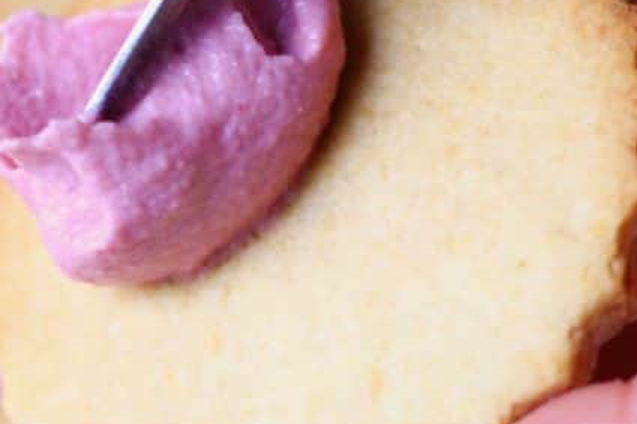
> please estimate depth for the cookie crust at (375,235)
A rough figure will do.
~24 cm.
> please estimate depth for the pink frosting
A rough figure will do.
~23 cm.
> please estimate depth for the spot at (189,30)
A rough figure will do.
~23 cm.
> please estimate depth for the spot at (240,207)
A rough figure will do.
~24 cm.
> please estimate depth for the spot at (364,179)
A rough figure will do.
~24 cm.
> please estimate depth for the spot at (141,182)
A rough figure will do.
~23 cm.
> What distance separates the pink frosting at (171,125) from the cookie crust at (375,235)? A rough figure will do.
~2 cm.
